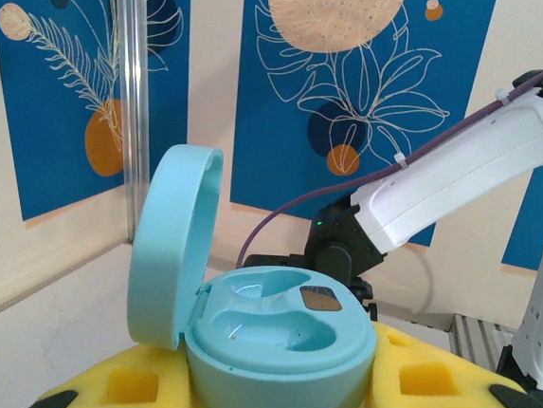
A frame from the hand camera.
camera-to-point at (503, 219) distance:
640 millimetres
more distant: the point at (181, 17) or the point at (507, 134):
the point at (181, 17)
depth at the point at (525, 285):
658 millimetres
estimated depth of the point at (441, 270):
703 millimetres
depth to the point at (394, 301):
753 millimetres
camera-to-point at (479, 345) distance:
630 millimetres
